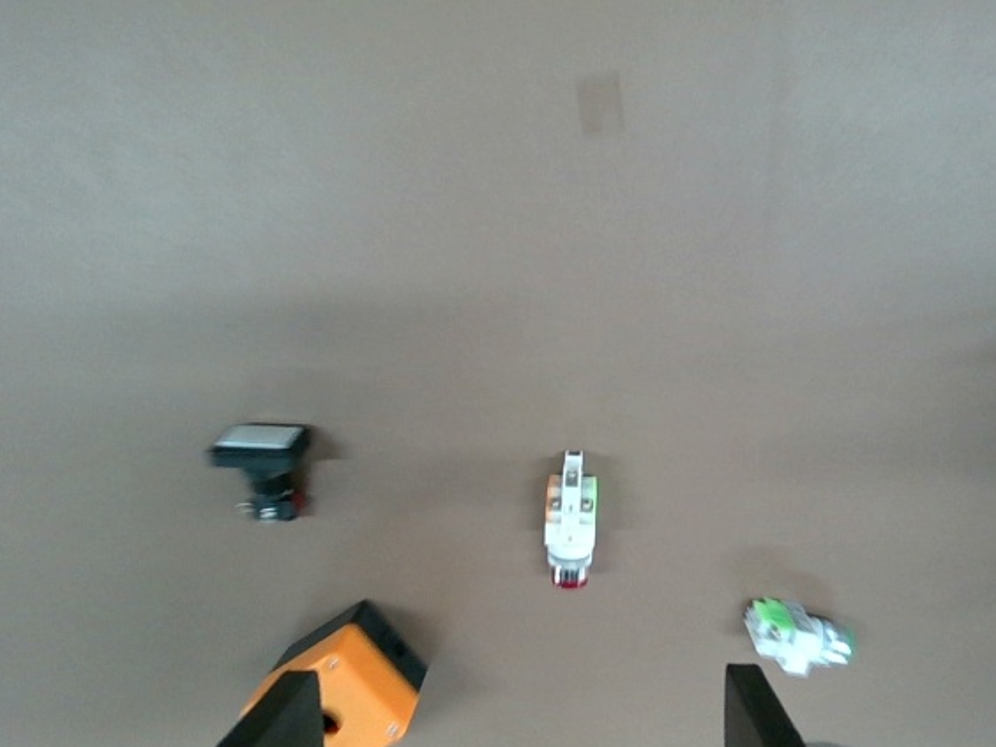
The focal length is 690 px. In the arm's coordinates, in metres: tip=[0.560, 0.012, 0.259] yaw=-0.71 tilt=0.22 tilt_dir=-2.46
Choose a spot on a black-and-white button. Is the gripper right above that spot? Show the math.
Black-and-white button: at (262, 456)
Spot straight below the gripper: (570, 392)
Offset right in the picture ≈ -0.182 m
Offset up in the picture ≈ -0.029 m
Picture right, in the arm's axes = (cos(yaw), sin(yaw)) = (cos(-0.71), sin(-0.71)) = (0.758, -0.652)
Picture up, in the arm's axes = (-sin(yaw), cos(yaw)) = (0.652, 0.758)
Move = offset right × picture right + offset up × picture up = -0.182 × (0.758, -0.652) + (-0.029) × (0.652, 0.758) = (-0.157, 0.097) m
New position = tip + move = (0.560, 0.012) + (-0.157, 0.097) = (0.403, 0.109) m
Length of the move = √((-0.157)² + 0.097²) = 0.185 m
Lined up (within 0.02 m)? 0.185 ≥ 0.02, so no
